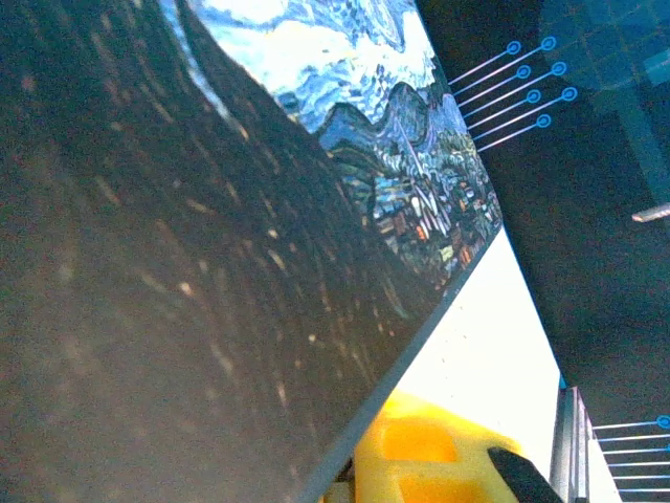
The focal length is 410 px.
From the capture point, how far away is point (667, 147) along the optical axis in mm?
489

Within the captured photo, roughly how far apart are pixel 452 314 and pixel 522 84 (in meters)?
0.426

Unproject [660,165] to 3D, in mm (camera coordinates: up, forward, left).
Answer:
(105, 495, -399)

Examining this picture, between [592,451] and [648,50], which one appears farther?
[592,451]

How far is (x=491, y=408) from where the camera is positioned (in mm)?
289

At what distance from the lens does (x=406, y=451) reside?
0.236 feet

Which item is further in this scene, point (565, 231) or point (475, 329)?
point (565, 231)

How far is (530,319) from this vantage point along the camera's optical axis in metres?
0.489

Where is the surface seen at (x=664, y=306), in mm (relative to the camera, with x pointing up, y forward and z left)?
(-71, 512, -419)

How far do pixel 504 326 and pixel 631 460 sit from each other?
0.364 metres

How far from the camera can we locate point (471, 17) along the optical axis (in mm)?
580

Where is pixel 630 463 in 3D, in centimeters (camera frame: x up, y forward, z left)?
(-29.0, 55.1, -40.4)

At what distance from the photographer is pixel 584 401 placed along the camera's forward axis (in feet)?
1.877

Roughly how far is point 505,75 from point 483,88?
3.2 centimetres

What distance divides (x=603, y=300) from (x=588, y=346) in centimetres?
6.8

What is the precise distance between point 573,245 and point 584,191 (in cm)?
7.5

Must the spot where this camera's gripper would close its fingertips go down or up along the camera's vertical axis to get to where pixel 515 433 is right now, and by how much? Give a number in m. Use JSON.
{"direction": "down", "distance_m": 0.106}

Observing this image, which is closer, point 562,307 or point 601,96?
point 601,96

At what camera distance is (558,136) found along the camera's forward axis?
0.547 m

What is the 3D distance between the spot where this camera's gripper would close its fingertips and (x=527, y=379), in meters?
0.362

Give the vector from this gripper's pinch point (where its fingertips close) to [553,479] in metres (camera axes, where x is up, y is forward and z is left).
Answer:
(-0.166, 0.261, -0.191)

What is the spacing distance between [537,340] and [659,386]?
199mm

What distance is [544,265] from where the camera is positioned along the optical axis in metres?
0.578

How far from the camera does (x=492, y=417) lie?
0.935ft

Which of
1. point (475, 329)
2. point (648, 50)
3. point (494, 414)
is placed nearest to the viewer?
point (494, 414)

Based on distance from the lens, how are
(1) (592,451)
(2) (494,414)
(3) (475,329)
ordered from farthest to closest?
1. (1) (592,451)
2. (3) (475,329)
3. (2) (494,414)
